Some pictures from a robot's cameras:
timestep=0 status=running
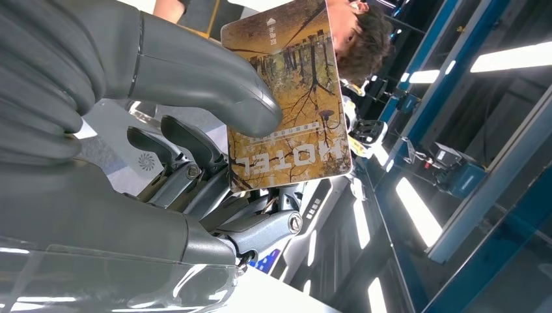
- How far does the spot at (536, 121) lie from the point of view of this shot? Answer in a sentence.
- I'd estimate 5.5 ft.
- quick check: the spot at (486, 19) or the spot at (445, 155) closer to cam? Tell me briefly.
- Closer: the spot at (445, 155)
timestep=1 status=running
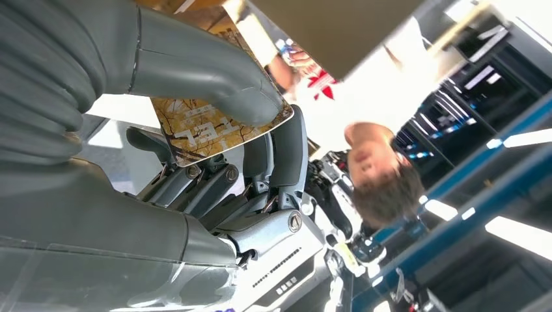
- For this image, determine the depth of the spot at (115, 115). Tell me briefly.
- Approximately 1.5 ft.
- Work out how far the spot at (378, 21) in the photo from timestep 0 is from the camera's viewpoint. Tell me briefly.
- Close to 2.4 ft.
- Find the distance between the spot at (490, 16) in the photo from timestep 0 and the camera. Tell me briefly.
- 10.2 ft, roughly.
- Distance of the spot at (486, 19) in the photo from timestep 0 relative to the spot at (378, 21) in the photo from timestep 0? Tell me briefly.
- 11.1 ft
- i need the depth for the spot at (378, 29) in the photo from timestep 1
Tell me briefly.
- Depth: 1.0 ft.
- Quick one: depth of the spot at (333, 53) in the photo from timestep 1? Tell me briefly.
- Looks like 1.1 ft.
